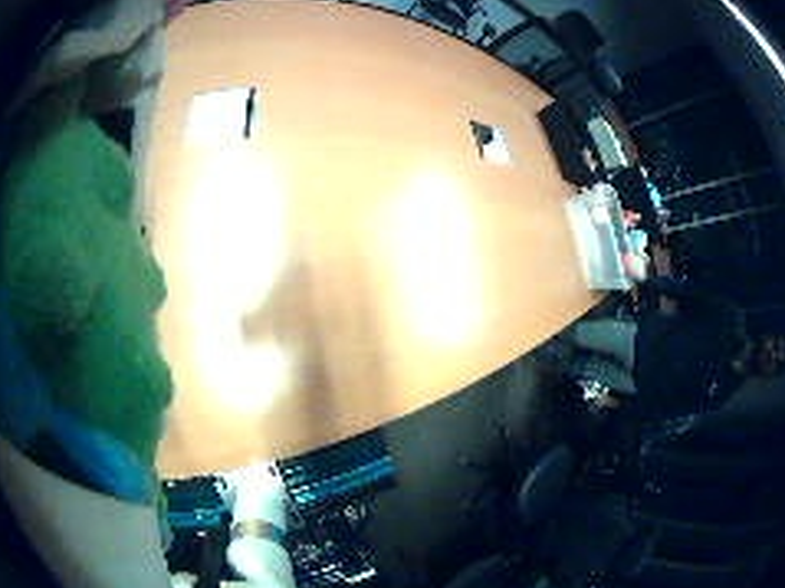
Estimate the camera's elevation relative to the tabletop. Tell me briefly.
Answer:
It's 45.4 cm up.
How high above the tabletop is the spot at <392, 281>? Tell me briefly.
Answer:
It's 0.0 cm up.
